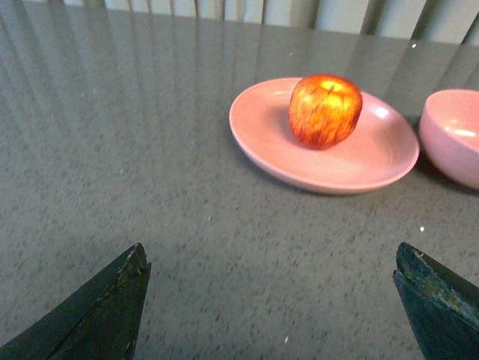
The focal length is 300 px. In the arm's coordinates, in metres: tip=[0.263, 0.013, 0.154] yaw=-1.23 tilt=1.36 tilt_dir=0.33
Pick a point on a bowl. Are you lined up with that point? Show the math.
Bowl: at (450, 118)
Spot straight below the gripper: (239, 357)
Offset right in the image ≈ 0.236 m
Offset up in the image ≈ 0.238 m
Image right, in the arm's axes = (cos(yaw), sin(yaw)) = (cos(-1.23), sin(-1.23)) = (0.334, -0.942)
Image up, in the arm's axes = (-sin(yaw), cos(yaw)) = (0.942, 0.334)
Move = offset right × image right + offset up × image up = 0.236 × (0.334, -0.942) + 0.238 × (0.942, 0.334) = (0.303, -0.143) m
Goal = tip + move = (0.263, 0.013) + (0.303, -0.143) = (0.566, -0.130) m
Length of the move = √(0.303² + (-0.143)²) = 0.335 m
Lined up (within 0.02 m)? 0.335 ≥ 0.02, so no
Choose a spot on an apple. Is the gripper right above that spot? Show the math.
Apple: at (326, 101)
Spot straight below the gripper: (239, 357)
Offset right in the image ≈ 0.073 m
Offset up in the image ≈ 0.188 m
Image right, in the arm's axes = (cos(yaw), sin(yaw)) = (cos(-1.23), sin(-1.23)) = (0.334, -0.942)
Image up, in the arm's axes = (-sin(yaw), cos(yaw)) = (0.942, 0.334)
Move = offset right × image right + offset up × image up = 0.073 × (0.334, -0.942) + 0.188 × (0.942, 0.334) = (0.201, -0.006) m
Goal = tip + move = (0.263, 0.013) + (0.201, -0.006) = (0.464, 0.007) m
Length of the move = √(0.201² + (-0.006)²) = 0.201 m
Lined up (within 0.02 m)? 0.201 ≥ 0.02, so no
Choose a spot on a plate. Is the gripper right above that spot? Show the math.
Plate: at (379, 153)
Spot straight below the gripper: (239, 357)
Offset right in the image ≈ 0.149 m
Offset up in the image ≈ 0.195 m
Image right, in the arm's axes = (cos(yaw), sin(yaw)) = (cos(-1.23), sin(-1.23)) = (0.334, -0.942)
Image up, in the arm's axes = (-sin(yaw), cos(yaw)) = (0.942, 0.334)
Move = offset right × image right + offset up × image up = 0.149 × (0.334, -0.942) + 0.195 × (0.942, 0.334) = (0.233, -0.075) m
Goal = tip + move = (0.263, 0.013) + (0.233, -0.075) = (0.496, -0.062) m
Length of the move = √(0.233² + (-0.075)²) = 0.245 m
Lined up (within 0.02 m)? 0.245 ≥ 0.02, so no
